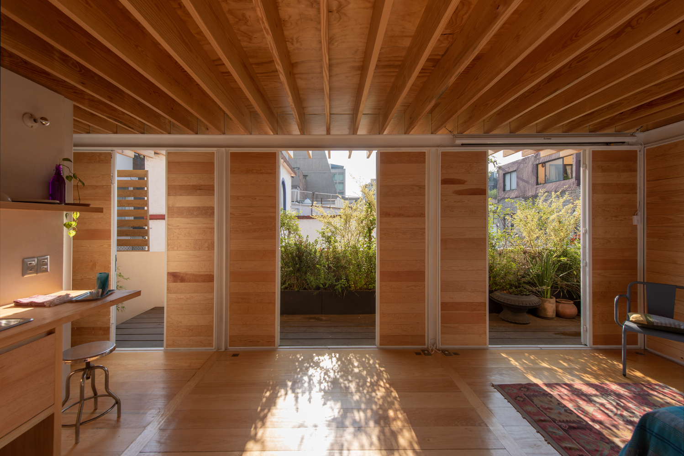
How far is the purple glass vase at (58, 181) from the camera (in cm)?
190.0
